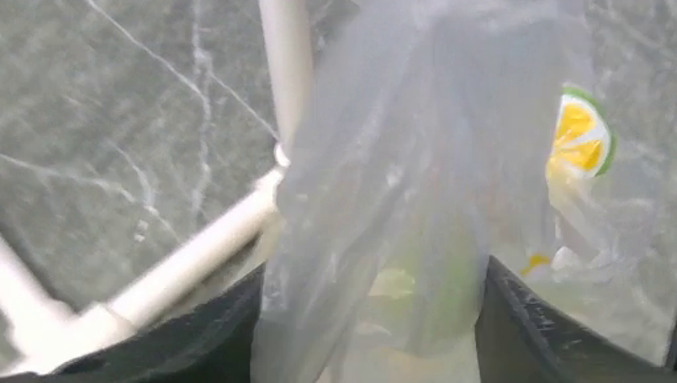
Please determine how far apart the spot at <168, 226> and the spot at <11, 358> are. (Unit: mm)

122

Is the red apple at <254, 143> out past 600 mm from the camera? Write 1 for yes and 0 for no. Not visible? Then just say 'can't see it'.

can't see it

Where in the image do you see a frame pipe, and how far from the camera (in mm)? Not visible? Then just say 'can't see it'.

<274, 7>, 283 mm

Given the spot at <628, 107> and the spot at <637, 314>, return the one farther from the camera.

spot at <628, 107>

